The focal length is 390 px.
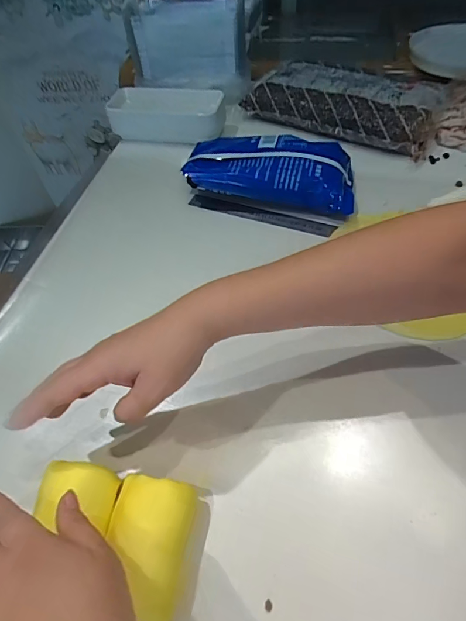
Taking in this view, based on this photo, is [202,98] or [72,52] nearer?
[202,98]

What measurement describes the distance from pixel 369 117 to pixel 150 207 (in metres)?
0.370

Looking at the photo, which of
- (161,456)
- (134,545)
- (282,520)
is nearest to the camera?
(134,545)

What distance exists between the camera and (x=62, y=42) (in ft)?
3.406

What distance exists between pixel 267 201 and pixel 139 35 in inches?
15.35

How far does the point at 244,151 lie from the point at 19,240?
1615mm

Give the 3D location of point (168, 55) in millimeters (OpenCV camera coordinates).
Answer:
(-113, -450, 681)

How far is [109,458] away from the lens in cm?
37.8

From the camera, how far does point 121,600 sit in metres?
0.202

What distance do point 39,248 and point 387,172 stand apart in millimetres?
1590

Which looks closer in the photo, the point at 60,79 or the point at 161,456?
the point at 161,456

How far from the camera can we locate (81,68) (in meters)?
1.095

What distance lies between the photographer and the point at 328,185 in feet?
1.736

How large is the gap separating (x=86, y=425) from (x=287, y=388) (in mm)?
211

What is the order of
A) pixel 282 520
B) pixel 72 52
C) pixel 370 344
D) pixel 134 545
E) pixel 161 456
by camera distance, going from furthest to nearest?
pixel 72 52 → pixel 370 344 → pixel 161 456 → pixel 282 520 → pixel 134 545

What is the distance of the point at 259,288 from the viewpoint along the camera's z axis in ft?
0.950

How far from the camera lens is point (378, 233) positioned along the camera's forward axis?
0.297 meters

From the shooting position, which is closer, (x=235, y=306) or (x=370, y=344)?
(x=235, y=306)

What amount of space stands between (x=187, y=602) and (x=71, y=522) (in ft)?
0.424

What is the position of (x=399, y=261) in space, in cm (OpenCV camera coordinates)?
(12.2, -3.6, 28.3)

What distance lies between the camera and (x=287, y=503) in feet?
1.129

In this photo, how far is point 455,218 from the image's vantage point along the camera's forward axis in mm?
276

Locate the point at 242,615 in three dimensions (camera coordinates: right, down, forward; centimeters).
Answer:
(0.7, 23.6, 29.8)
